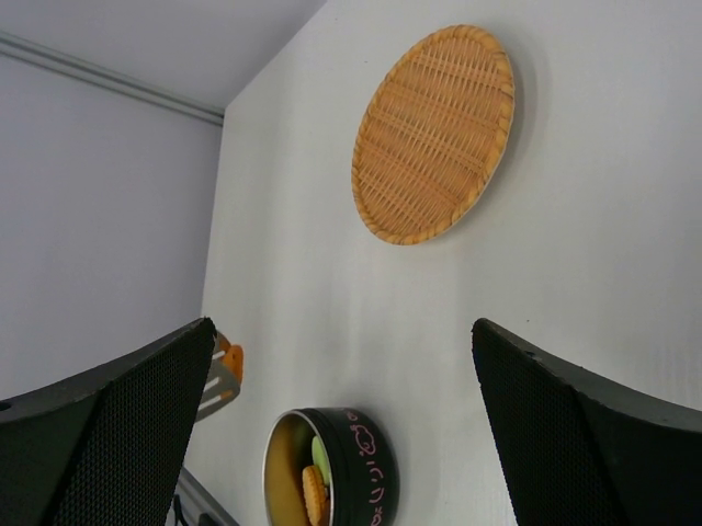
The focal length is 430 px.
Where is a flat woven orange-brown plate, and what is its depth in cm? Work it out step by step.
Position in the image: (433, 132)
Edges: (378, 237), (488, 32)
Apparent span = √((488 - 378)² + (237 - 32)²) = 233 px
Physical span ≈ 17.5 cm
Depth = focal length · physical span / apparent span = 430 · 17.5 / 233 = 32.3 cm
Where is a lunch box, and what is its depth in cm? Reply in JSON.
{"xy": [373, 471], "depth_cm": 33.1}
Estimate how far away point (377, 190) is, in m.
0.395
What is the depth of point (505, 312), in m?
0.288
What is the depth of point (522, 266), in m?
0.282
